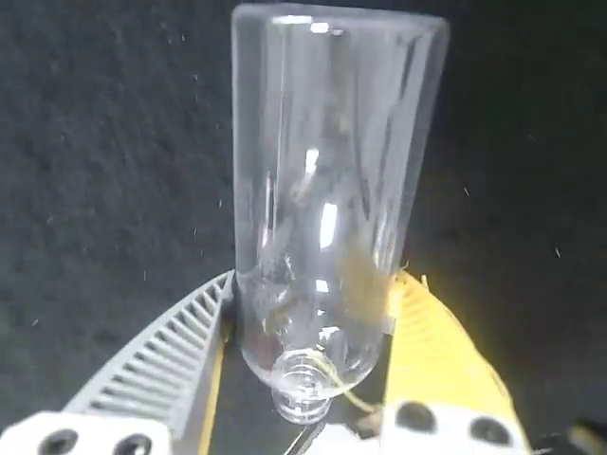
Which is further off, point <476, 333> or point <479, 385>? point <476, 333>
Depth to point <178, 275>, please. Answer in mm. 193
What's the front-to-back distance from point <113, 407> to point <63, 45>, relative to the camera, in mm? 65
